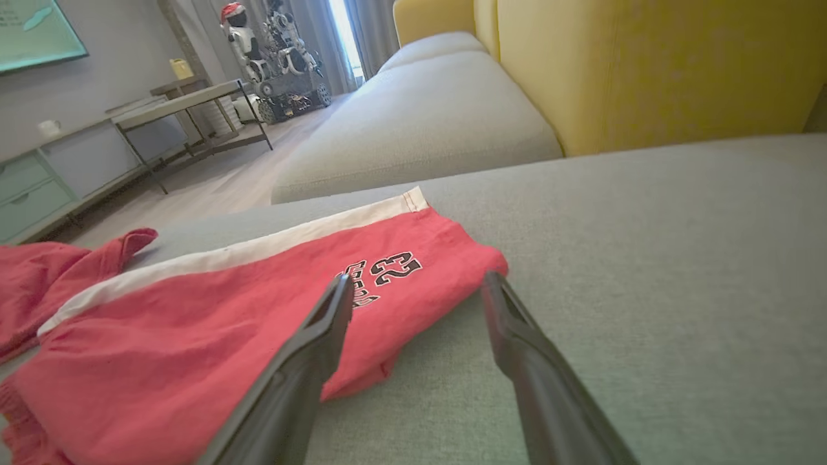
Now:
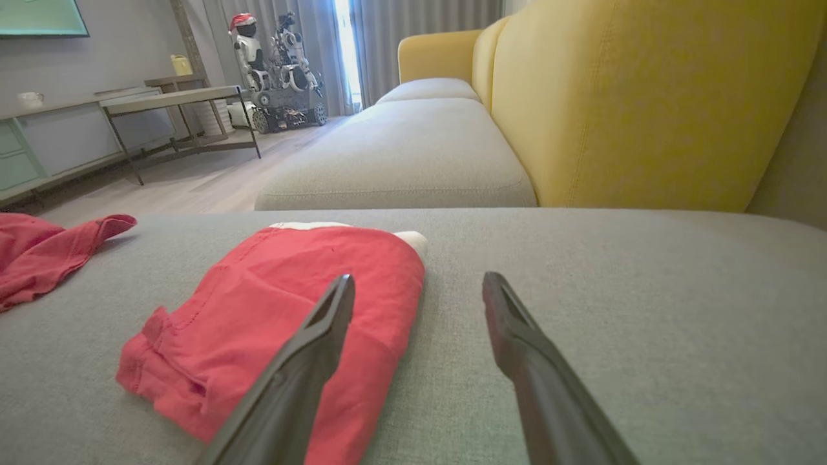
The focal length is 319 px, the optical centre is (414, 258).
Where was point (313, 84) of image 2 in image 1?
[311, 64]
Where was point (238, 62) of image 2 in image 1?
[235, 55]
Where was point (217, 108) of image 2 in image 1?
[223, 106]
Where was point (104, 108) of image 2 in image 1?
[117, 125]
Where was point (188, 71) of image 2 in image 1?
[189, 73]
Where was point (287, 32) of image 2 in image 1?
[277, 14]
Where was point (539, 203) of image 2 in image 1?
[565, 153]
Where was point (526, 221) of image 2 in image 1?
[554, 176]
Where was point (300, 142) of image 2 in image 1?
[308, 127]
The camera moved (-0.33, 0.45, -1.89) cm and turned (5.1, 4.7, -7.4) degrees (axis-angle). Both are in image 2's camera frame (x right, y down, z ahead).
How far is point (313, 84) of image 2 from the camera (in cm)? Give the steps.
Same point in image 1: (311, 64)
Lens distortion: small
With the camera's turn undone = (311, 64) rotated by (-5.1, -4.7, 7.4) degrees = (311, 84)
Parallax in x = 311 - 313 = -2 px, too small to triangulate
Estimated depth ~ 307.6 cm
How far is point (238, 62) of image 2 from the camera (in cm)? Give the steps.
Same point in image 1: (235, 55)
Lens distortion: small
With the camera's turn undone = (235, 55) rotated by (-5.1, -4.7, 7.4) degrees = (236, 62)
Parallax in x = 236 - 238 = -2 px, too small to triangulate
Estimated depth ~ 324.9 cm
